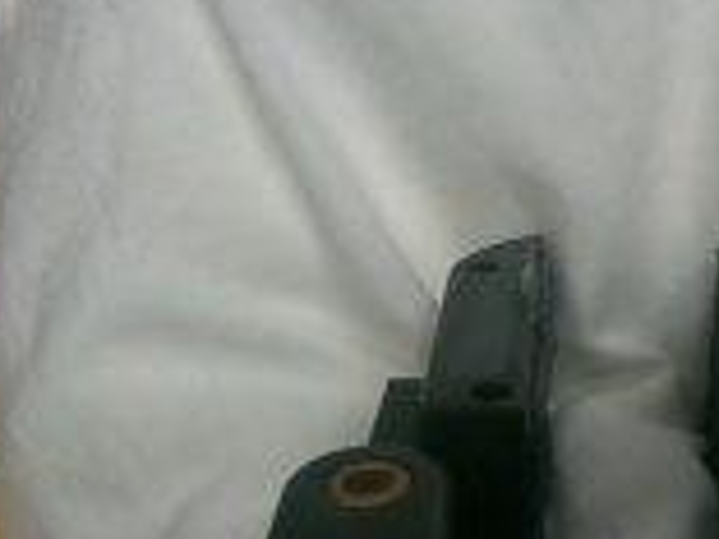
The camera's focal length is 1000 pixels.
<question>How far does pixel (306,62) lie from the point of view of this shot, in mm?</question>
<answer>170 millimetres</answer>
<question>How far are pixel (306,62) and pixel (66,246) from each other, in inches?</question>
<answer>1.9 inches</answer>
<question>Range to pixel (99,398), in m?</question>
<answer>0.146 metres</answer>
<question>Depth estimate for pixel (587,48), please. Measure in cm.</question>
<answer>15.8 centimetres</answer>
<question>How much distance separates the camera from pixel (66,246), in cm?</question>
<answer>16.5 centimetres</answer>
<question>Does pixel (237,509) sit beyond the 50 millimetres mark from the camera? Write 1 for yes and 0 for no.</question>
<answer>1</answer>
